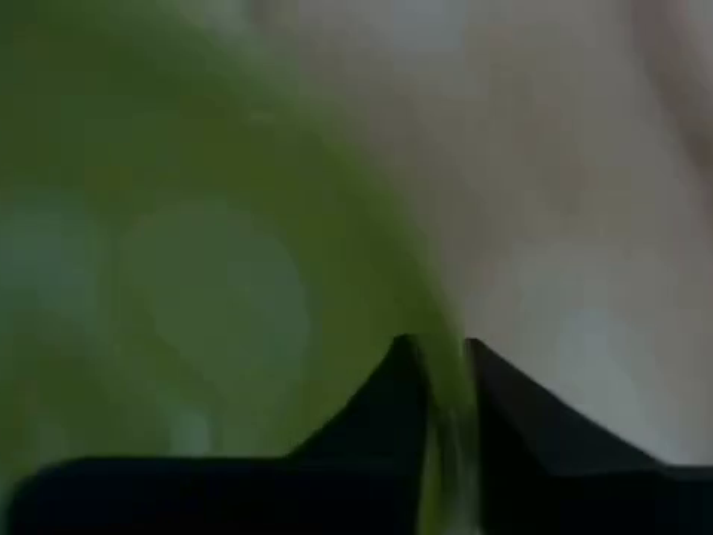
In camera coordinates, point <217, 253> has a depth of 0.15 m.
In camera coordinates, point <97, 373> has a depth of 0.15 m.
In camera coordinates, point <49, 138> has a depth of 0.15 m.
In camera coordinates, point <23, 91> has a depth of 0.15 m.
In camera coordinates, point <357, 57> has a depth of 0.13 m.
In camera coordinates, point <95, 437> has a depth of 0.16 m.
